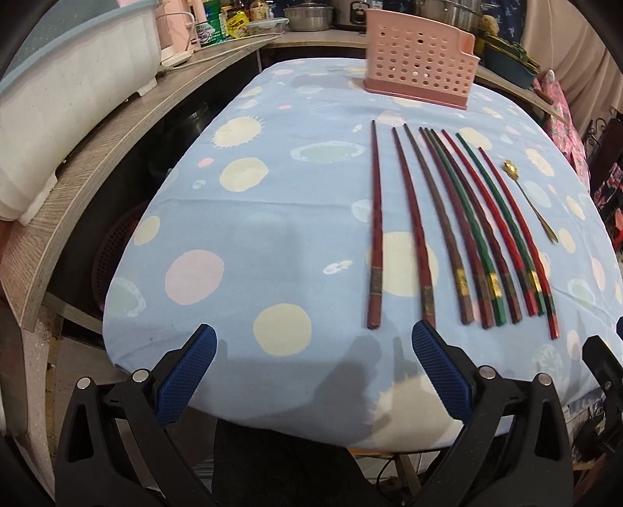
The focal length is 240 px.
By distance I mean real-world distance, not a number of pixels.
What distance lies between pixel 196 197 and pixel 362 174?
15.4 cm

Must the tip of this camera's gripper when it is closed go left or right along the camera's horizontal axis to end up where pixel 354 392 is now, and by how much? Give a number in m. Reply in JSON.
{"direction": "right", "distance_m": 0.024}

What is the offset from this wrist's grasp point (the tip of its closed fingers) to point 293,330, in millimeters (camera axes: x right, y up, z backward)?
(-11, -12, -8)

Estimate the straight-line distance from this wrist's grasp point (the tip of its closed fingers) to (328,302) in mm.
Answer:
20

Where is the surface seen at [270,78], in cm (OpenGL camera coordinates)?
(-7.9, 33.0, -36.4)

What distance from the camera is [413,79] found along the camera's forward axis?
0.904 feet

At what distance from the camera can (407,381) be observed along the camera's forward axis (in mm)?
118

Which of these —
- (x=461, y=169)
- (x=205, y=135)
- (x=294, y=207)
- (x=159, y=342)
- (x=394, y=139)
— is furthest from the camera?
(x=205, y=135)

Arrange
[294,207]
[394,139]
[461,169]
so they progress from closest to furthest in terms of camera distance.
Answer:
[294,207] → [461,169] → [394,139]

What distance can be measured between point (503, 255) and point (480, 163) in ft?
0.40

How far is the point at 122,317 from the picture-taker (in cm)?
14.2

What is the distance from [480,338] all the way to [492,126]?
34.9cm

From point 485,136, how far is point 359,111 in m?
0.19

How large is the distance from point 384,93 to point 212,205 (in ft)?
1.02

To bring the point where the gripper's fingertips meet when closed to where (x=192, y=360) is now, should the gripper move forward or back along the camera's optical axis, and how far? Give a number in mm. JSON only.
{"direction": "back", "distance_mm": 48}

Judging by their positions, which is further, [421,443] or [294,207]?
[294,207]

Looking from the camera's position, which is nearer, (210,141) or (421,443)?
(421,443)

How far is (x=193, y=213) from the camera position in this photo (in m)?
0.19

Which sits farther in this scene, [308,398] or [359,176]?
[359,176]

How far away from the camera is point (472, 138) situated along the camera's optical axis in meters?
0.24

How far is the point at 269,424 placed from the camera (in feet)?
0.36

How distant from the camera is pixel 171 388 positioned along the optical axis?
6.2 cm

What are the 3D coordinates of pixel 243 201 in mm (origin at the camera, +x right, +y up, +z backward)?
(-59, 44, -195)

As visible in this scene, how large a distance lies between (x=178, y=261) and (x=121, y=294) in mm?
66

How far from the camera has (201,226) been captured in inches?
7.23

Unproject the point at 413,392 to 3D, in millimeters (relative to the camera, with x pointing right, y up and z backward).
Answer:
(59, -82, -114)

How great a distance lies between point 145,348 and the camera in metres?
0.13
